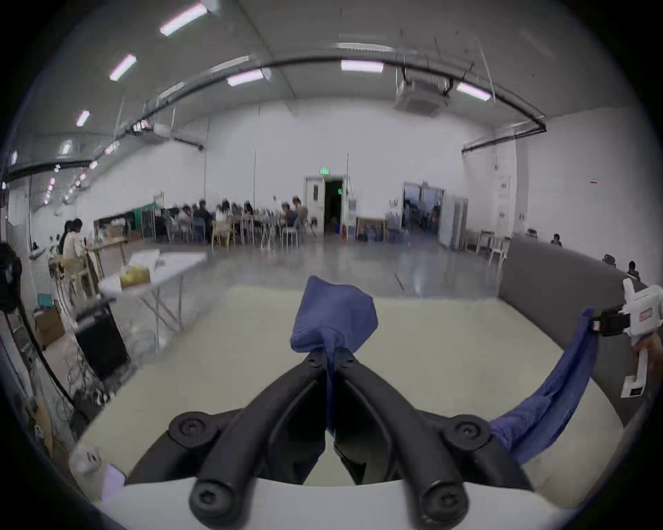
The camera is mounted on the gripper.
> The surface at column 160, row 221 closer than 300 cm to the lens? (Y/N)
N
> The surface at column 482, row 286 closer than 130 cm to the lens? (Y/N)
N
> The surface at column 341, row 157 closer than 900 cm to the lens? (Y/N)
Y
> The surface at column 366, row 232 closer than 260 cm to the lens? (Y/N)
N
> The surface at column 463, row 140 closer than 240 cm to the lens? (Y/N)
N
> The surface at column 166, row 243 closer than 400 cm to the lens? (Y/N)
N
